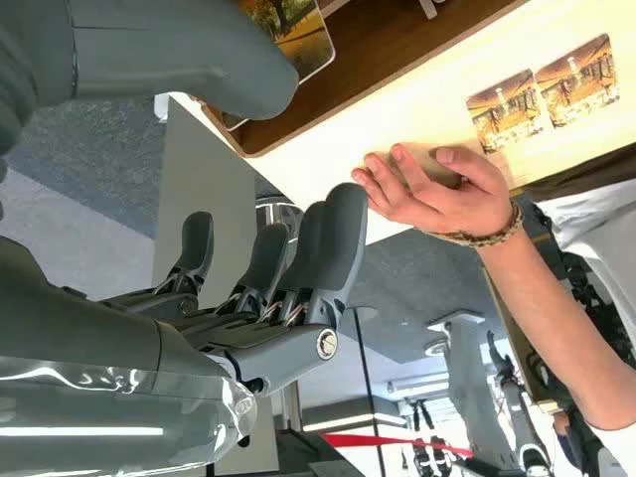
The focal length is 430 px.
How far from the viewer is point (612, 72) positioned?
1.169ft

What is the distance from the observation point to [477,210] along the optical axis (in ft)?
1.33

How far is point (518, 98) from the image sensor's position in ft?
1.20

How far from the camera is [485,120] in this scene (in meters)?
0.38

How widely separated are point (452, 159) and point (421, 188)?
0.134ft

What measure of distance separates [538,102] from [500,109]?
0.103 ft

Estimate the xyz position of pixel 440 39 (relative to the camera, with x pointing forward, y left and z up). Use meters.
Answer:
(0.146, -0.041, 0.067)

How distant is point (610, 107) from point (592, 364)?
0.28m

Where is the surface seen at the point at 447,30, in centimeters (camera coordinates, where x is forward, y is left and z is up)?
(14.6, -4.3, 7.0)

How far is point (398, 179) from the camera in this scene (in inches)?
15.89

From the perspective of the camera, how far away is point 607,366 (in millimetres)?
492

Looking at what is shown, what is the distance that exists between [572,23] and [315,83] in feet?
0.81

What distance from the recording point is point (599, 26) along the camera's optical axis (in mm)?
319

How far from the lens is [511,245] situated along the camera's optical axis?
445mm

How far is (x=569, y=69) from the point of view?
346 mm

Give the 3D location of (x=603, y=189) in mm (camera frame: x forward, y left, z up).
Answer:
(737, -474, 82)
